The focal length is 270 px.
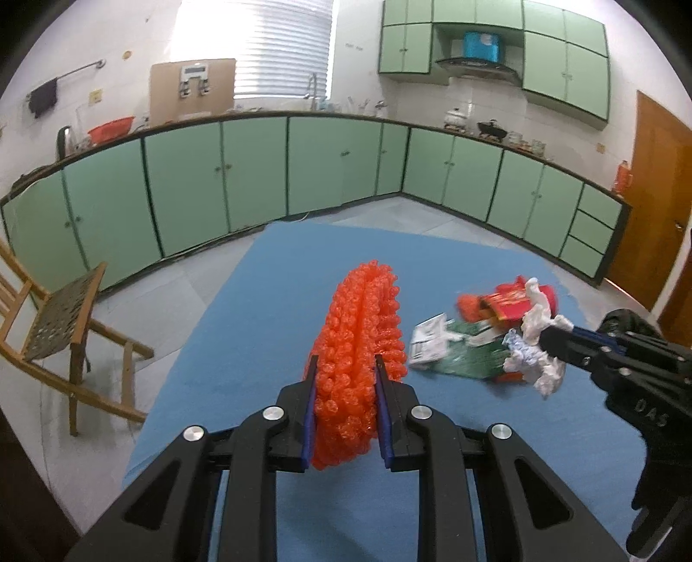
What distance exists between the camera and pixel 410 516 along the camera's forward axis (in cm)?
12.8

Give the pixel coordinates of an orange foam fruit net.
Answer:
(359, 342)

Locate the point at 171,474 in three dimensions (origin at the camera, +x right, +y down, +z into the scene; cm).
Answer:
(-4.5, 4.7, 4.6)

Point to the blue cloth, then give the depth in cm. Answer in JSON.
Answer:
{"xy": [260, 303], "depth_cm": 29.9}

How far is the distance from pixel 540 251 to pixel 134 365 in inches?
103.68

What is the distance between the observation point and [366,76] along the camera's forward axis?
2003 mm

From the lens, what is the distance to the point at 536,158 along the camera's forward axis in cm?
144.5

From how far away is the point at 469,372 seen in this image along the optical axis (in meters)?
0.229

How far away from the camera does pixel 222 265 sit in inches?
50.19

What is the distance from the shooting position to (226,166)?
4.019 feet

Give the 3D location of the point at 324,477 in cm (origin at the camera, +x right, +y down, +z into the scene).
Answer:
(-1.5, 12.7, 15.2)

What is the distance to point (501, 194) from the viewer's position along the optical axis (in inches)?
70.80

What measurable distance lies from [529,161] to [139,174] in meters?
2.514

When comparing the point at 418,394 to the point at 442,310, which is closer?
the point at 418,394

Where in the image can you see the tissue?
(534, 342)

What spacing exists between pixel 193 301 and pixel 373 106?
99.14 inches

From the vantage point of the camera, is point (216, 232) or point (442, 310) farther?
point (216, 232)

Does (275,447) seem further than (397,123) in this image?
No

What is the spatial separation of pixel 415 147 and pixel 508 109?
1.076m

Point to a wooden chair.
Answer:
(65, 329)

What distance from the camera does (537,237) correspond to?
5.581ft
